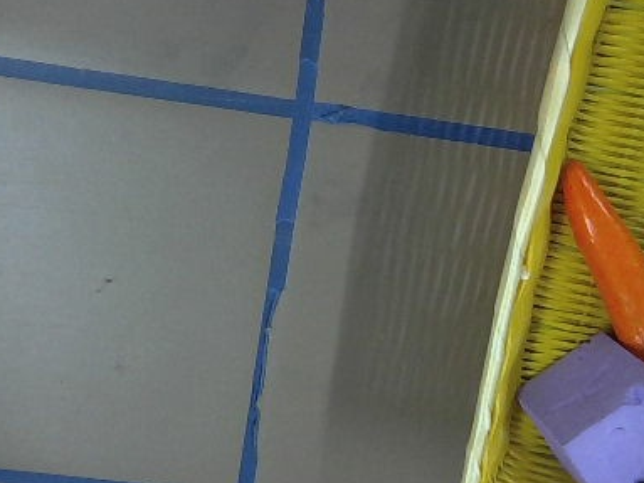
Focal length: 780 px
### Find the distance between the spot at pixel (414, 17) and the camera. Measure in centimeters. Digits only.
40.3

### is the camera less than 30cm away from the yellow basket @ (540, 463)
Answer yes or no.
no

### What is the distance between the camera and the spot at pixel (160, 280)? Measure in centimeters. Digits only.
43.8

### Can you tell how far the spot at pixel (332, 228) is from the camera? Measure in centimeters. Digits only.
43.2

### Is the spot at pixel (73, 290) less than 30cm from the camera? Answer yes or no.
no

